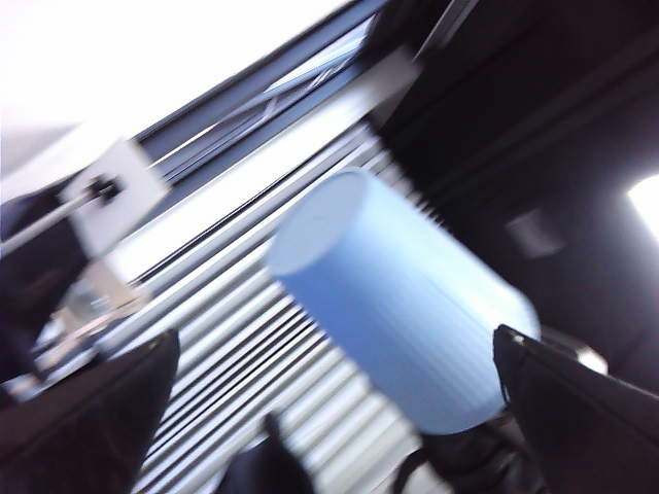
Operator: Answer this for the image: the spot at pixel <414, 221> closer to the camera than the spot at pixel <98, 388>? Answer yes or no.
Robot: no
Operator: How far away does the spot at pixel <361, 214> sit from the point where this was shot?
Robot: 25.4 centimetres
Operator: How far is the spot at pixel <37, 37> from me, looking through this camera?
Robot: 73.6 centimetres
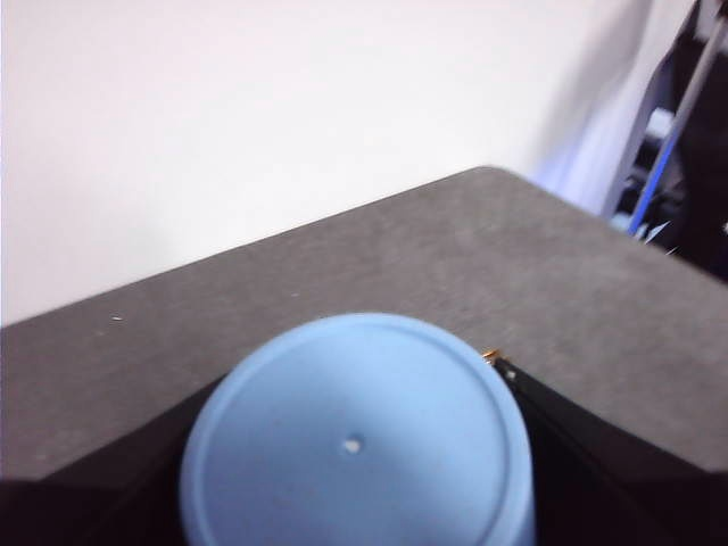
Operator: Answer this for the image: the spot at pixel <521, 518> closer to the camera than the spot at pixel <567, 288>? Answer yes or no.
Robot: yes
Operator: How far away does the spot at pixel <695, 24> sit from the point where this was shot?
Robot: 115.8 centimetres
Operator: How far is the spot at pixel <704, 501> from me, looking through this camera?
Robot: 6.1 centimetres
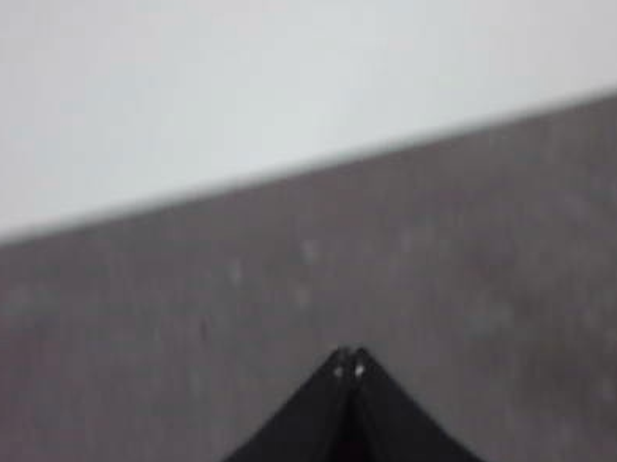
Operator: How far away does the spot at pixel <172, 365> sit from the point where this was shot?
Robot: 50.9 centimetres
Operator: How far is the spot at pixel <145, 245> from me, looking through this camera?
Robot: 68.7 centimetres
